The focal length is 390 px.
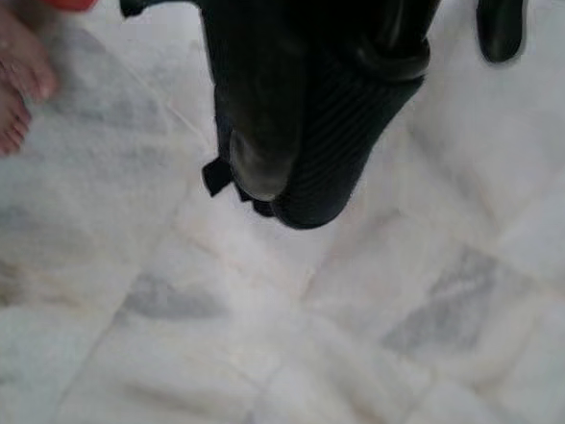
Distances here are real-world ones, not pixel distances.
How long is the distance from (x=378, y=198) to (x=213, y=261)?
0.302 meters

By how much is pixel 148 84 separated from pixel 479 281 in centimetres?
66.8

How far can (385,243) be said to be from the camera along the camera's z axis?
0.681m

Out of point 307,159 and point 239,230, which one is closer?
point 307,159

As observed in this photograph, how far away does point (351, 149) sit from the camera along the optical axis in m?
0.062

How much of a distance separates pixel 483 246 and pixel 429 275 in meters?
0.113

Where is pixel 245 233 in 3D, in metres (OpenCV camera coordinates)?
(-0.063, 0.036, 0.669)

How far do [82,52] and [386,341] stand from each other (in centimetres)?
69.9

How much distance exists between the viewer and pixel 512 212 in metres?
0.692

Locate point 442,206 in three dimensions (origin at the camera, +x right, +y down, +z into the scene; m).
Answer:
(0.280, -0.010, 0.673)

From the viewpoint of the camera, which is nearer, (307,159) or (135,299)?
(307,159)

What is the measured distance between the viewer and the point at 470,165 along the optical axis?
2.172 ft

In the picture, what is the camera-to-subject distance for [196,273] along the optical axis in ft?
2.229

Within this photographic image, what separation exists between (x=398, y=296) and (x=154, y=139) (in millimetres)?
500

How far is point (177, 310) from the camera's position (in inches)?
27.00

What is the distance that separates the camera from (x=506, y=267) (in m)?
0.715

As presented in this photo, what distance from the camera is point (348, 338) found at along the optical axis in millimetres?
705

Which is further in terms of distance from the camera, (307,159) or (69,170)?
(69,170)

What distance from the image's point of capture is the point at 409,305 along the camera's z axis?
2.314 ft

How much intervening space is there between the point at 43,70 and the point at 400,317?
0.684m

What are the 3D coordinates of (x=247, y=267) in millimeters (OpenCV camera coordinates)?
(-61, 97, 680)
